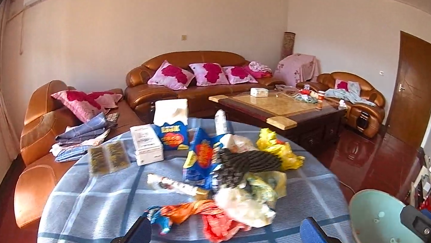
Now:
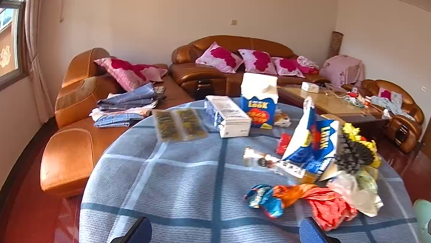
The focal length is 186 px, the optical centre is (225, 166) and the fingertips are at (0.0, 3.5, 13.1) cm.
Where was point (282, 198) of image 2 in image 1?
[171, 216]
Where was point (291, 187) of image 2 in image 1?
[181, 205]
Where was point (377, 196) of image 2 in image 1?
[264, 206]
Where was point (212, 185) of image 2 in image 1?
[122, 210]
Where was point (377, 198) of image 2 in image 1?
[264, 208]
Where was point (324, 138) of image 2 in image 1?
[214, 154]
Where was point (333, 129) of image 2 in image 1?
[222, 144]
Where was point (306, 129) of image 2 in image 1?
[190, 150]
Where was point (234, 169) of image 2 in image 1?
[143, 193]
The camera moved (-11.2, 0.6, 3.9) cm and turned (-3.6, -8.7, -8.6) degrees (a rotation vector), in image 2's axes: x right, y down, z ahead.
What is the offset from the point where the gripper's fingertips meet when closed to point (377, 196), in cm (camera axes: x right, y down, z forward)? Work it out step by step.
Match in image 1: (264, 206)
Lens distortion: too large to triangulate
Depth ≈ 16.6 cm
Right of the camera ≈ 18.3 cm
Down from the camera ≈ 3.6 cm
Offset = (right, down, depth) − fingertips = (18.3, 3.6, 16.6) − (0.0, 3.5, 13.1) = (18.3, 0.1, 3.5) cm
If I closed now, would that point be between the fingertips? no
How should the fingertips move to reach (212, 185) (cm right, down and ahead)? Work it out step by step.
Match in image 1: (122, 210)
Lens distortion: too large to triangulate
Depth ≈ 24.2 cm
Right of the camera = (x − centre x) × depth ÷ focal length = (212 − 225) × 24.2 ÷ 186 = -1.7 cm
Down from the camera = (y − centre y) × depth ÷ focal length = (185 − 166) × 24.2 ÷ 186 = 2.5 cm
Offset = (right, down, depth) − fingertips = (-1.7, 2.5, 24.2) − (0.0, 3.5, 13.1) = (-1.7, -1.0, 11.1) cm
If I closed now, would that point be between the fingertips? no
